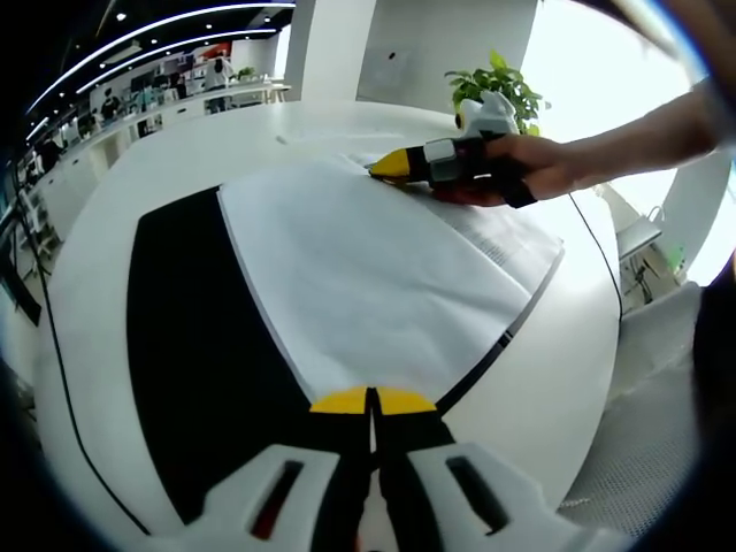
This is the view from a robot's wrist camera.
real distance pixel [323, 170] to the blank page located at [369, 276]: 7.2 inches.
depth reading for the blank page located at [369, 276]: 6.9 inches.
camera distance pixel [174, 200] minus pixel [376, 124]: -13.3 inches.
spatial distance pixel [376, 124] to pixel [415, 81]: 104.1 inches.
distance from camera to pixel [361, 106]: 31.4 inches.
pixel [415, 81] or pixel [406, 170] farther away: Pixel [415, 81].
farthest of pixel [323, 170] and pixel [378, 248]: Pixel [323, 170].
